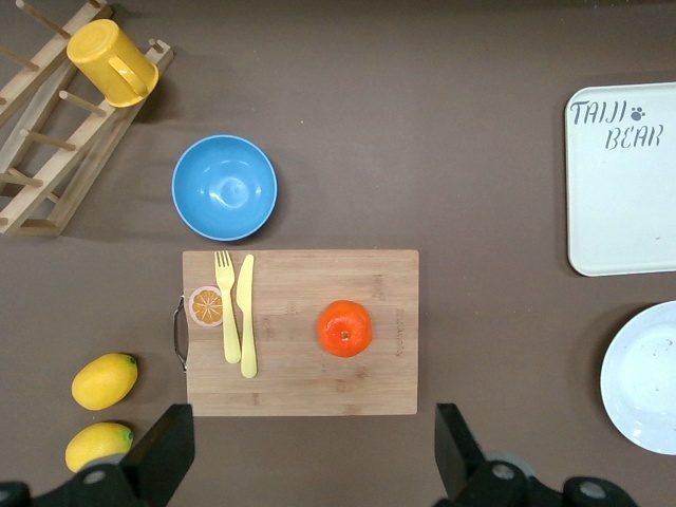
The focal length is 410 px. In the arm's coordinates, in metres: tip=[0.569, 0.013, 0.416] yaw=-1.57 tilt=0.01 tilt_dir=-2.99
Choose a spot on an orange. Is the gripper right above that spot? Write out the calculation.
Orange: at (343, 326)
Where the gripper would land: (333, 274)
Error right in the picture ≈ 0.013 m
Error up in the picture ≈ -0.060 m
Picture right, in the arm's axes = (cos(yaw), sin(yaw)) = (cos(-1.57), sin(-1.57)) = (0.001, -1.000)
Picture up, in the arm's axes = (-sin(yaw), cos(yaw)) = (1.000, 0.001)
Move = error right * picture right + error up * picture up = 0.013 * (0.001, -1.000) + (-0.060) * (1.000, 0.001) = (-0.060, -0.013) m
New position = tip + move = (0.569, 0.013) + (-0.060, -0.013) = (0.509, 0.000) m
Distance to move = sqrt((-0.060)^2 + (-0.013)^2) = 0.061 m
Lined up (within 0.02 m)? 0.061 >= 0.02, so no
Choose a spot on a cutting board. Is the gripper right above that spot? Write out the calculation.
Cutting board: at (301, 380)
Where the gripper would land: (333, 274)
Error right in the picture ≈ -0.049 m
Error up in the picture ≈ -0.151 m
Picture right, in the arm's axes = (cos(yaw), sin(yaw)) = (cos(-1.57), sin(-1.57)) = (0.001, -1.000)
Picture up, in the arm's axes = (-sin(yaw), cos(yaw)) = (1.000, 0.001)
Move = error right * picture right + error up * picture up = -0.049 * (0.001, -1.000) + (-0.151) * (1.000, 0.001) = (-0.151, 0.049) m
New position = tip + move = (0.569, 0.013) + (-0.151, 0.049) = (0.418, 0.062) m
Distance to move = sqrt((-0.151)^2 + 0.049^2) = 0.159 m
Lined up (within 0.02 m)? 0.159 >= 0.02, so no
